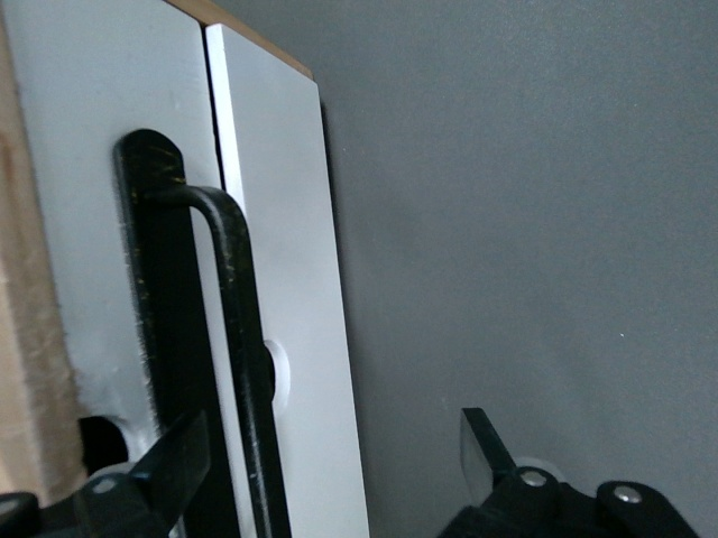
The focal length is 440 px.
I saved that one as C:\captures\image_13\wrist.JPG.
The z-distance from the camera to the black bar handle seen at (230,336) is 0.148 meters.
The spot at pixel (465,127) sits 0.268 meters from the camera.
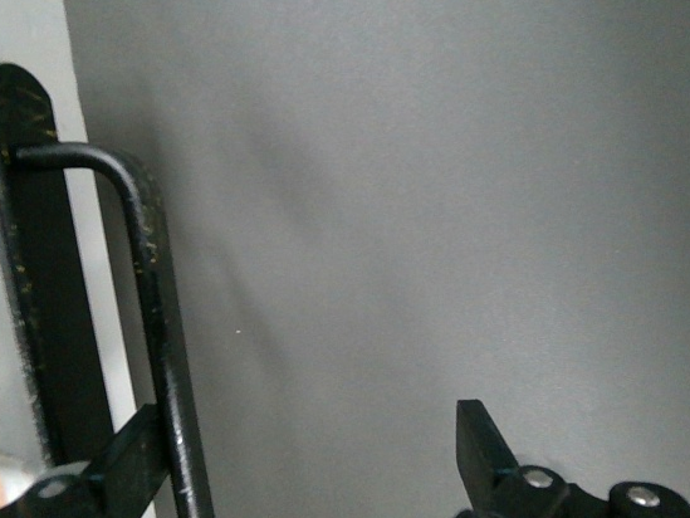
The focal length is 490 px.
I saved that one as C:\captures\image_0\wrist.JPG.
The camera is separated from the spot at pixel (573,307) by 0.286 meters.
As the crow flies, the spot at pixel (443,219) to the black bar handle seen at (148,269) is 0.185 meters.
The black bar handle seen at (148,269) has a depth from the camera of 0.130 meters.
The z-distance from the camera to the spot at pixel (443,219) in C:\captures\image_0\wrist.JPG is 0.278 meters.
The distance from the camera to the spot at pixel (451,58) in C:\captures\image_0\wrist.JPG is 0.262 meters.
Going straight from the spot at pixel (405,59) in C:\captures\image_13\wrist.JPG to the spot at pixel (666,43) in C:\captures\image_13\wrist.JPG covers 0.142 meters.
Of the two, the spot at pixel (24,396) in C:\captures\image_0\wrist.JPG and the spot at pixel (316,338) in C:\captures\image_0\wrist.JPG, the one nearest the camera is the spot at pixel (24,396) in C:\captures\image_0\wrist.JPG.
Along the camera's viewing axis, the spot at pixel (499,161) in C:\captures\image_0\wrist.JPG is 0.271 meters out.
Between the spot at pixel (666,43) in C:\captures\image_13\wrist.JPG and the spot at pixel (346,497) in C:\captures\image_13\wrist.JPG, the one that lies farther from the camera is the spot at pixel (346,497) in C:\captures\image_13\wrist.JPG.
